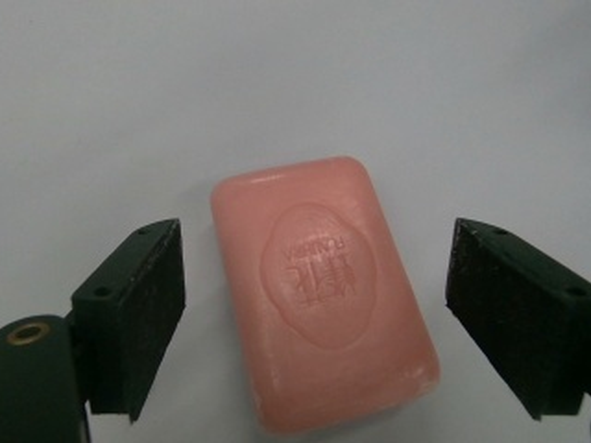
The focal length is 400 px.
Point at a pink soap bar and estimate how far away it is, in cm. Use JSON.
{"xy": [340, 355], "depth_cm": 10.7}
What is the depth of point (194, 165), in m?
0.160
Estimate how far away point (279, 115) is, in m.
0.170
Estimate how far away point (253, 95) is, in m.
0.174
